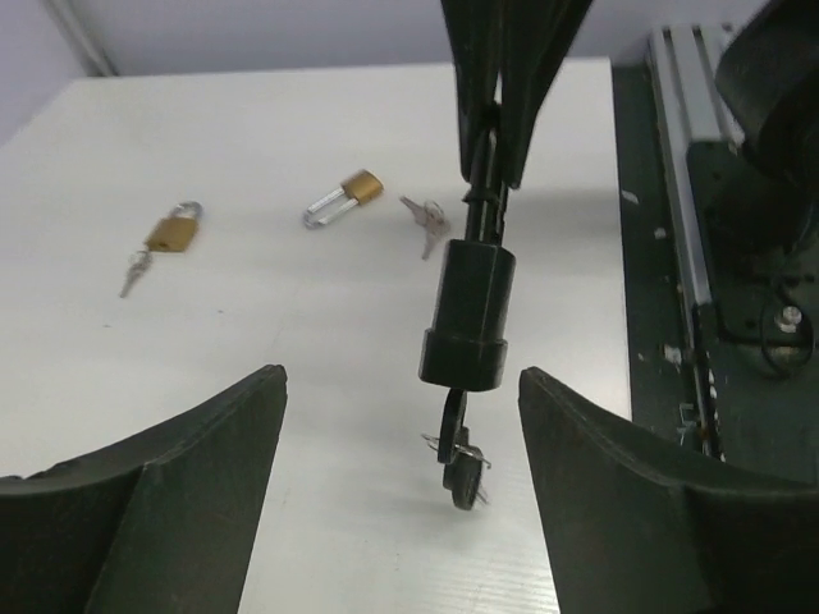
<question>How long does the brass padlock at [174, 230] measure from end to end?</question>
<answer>2 inches</answer>
